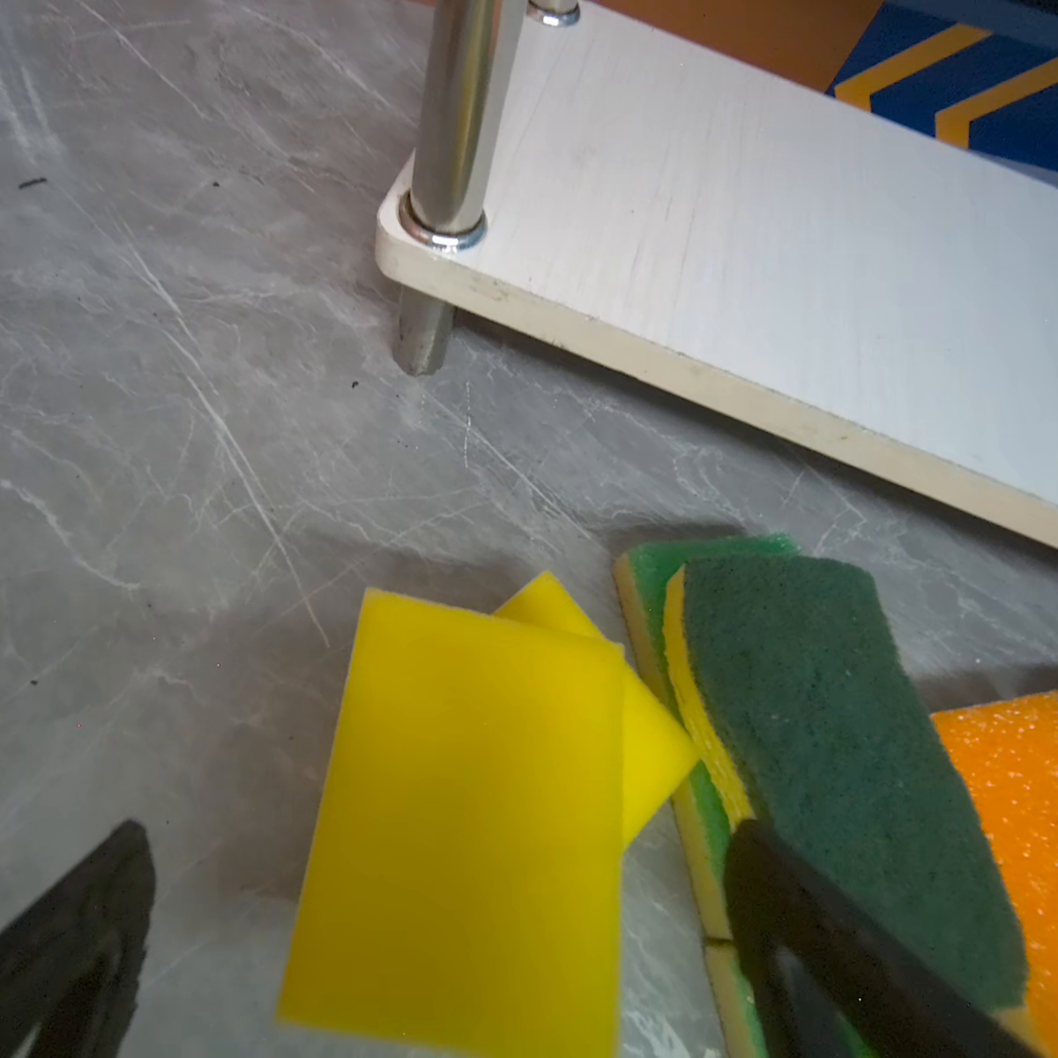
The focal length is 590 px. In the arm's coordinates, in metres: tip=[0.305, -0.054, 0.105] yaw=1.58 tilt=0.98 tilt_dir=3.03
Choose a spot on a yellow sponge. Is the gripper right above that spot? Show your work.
Yellow sponge: pixel (470, 826)
Where the gripper would land: (401, 865)
Error right in the picture: about 0.016 m
Error up in the picture: about 0.007 m
Picture right, in the arm's axes = (cos(yaw), sin(yaw)) = (cos(1.58), sin(1.58)) = (-0.009, 1.000)
Picture up, in the arm's axes = (-sin(yaw), cos(yaw)) = (-1.000, -0.009)
Move = error right * picture right + error up * picture up = 0.016 * (-0.009, 1.000) + 0.007 * (-1.000, -0.009) = (-0.007, 0.016) m
Goal = tip + move = (0.305, -0.054) + (-0.007, 0.016) = (0.298, -0.038) m
Distance to move = sqrt((-0.007)^2 + 0.016^2) = 0.017 m
Lined up (within 0.02 m)? 0.017 < 0.02, so yes
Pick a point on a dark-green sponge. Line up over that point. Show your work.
Dark-green sponge: pixel (836, 760)
Where the gripper would land: (401, 865)
Error right in the picture: about 0.120 m
Error up in the picture: about 0.022 m
Picture right, in the arm's axes = (cos(yaw), sin(yaw)) = (cos(1.58), sin(1.58)) = (-0.009, 1.000)
Picture up, in the arm's axes = (-sin(yaw), cos(yaw)) = (-1.000, -0.009)
Move = error right * picture right + error up * picture up = 0.120 * (-0.009, 1.000) + 0.022 * (-1.000, -0.009) = (-0.023, 0.120) m
Goal = tip + move = (0.305, -0.054) + (-0.023, 0.120) = (0.282, 0.066) m
Distance to move = sqrt((-0.023)^2 + 0.120^2) = 0.122 m
Lined up to begin with (within 0.02 m)? 0.122 >= 0.02, so no
